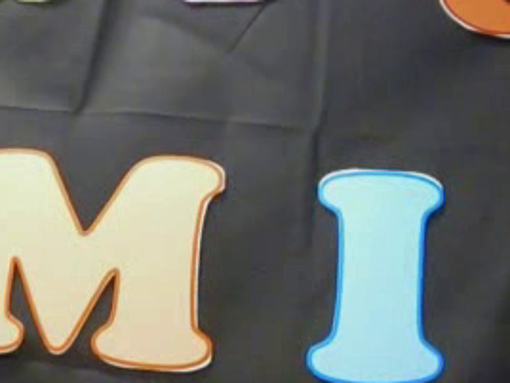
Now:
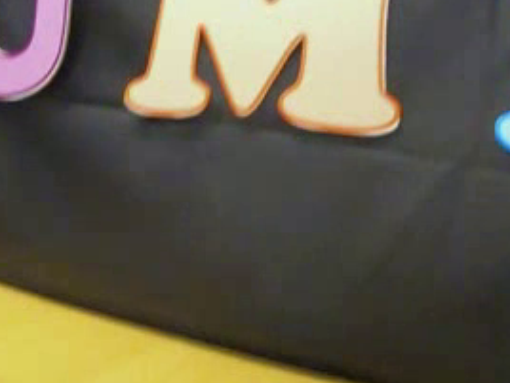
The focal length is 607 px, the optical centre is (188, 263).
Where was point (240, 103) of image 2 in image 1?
[54, 342]
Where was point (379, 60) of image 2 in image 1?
[191, 295]
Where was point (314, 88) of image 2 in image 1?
[127, 326]
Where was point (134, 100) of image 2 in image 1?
out of view
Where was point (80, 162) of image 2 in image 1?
out of view
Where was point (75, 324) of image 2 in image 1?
out of view
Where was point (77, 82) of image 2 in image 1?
out of view
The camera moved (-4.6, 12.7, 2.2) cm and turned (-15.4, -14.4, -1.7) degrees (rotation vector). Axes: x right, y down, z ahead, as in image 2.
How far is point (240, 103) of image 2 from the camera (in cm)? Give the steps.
Same point in image 1: (54, 342)
Lens distortion: too large to triangulate
Depth by eye ≈ 76.1 cm
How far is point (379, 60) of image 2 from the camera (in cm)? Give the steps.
Same point in image 1: (191, 295)
Lens distortion: too large to triangulate
Depth by eye ≈ 69.3 cm
